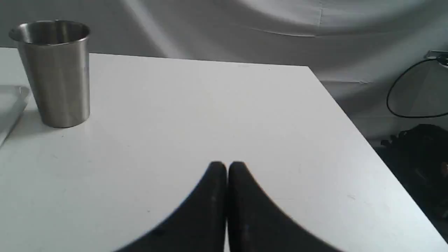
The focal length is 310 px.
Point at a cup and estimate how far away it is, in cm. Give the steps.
Position in the image: (35, 37)
Opposite edges: (49, 20), (49, 125)
Apparent size = 125 - 20 = 105 px
True size: about 13.9 cm
Depth = focal length * true size / apparent size = 310 * 13.9 / 105 = 41.0 cm
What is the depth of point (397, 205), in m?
0.390
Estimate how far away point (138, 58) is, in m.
0.644
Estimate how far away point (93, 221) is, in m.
0.305
